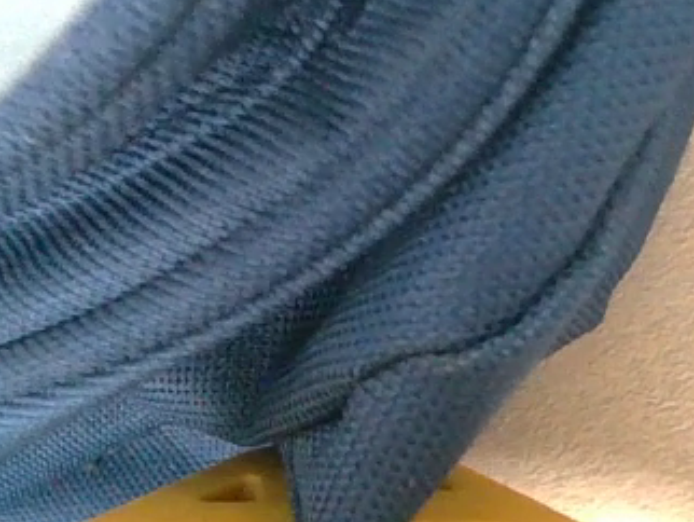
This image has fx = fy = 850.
What's the camera's distance to the spot at (509, 167)? Use cm.
Answer: 7
Judge whether the spot at (389, 244) lies more than 4.6 centimeters away from the camera. Reply YES or NO.
Answer: YES
Is the separation between the spot at (490, 74) and the camera under 5 centimeters? Reply YES or NO.
Answer: NO
Any idea how far the spot at (509, 167) is from the spot at (123, 165)? Use cm.
Answer: 3
How far back from the lens is the spot at (123, 165)? Use cm.
Answer: 8
What's the distance from my viewpoint to the spot at (406, 59)? Use cm.
Answer: 7
Compute the depth of the spot at (115, 400) in camera coordinates. Use cm.
Answer: 9
Along the viewing direction, how far away is the spot at (296, 404)? Use cm.
Answer: 8
